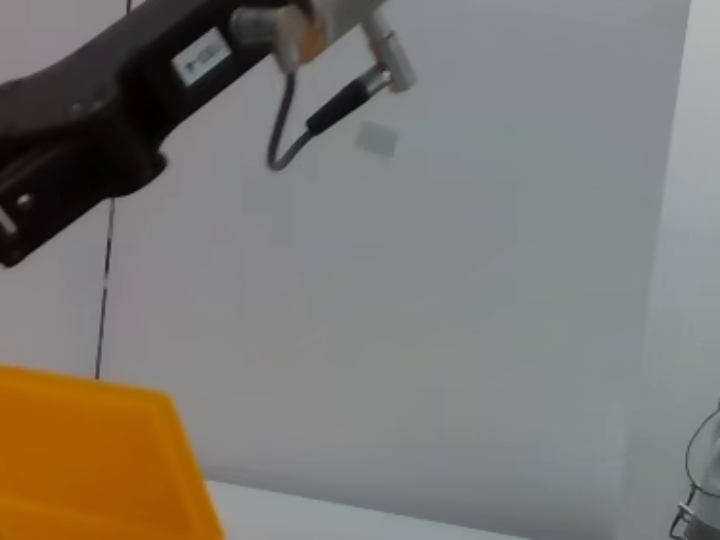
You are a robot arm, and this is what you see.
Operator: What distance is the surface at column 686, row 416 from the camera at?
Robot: 96.5 inches
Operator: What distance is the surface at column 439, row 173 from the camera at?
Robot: 32.7 inches
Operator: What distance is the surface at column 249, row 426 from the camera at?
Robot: 34.1 inches
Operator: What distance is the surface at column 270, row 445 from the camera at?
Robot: 33.9 inches
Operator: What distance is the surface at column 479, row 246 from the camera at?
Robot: 32.5 inches
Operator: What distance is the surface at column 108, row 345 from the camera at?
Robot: 35.1 inches
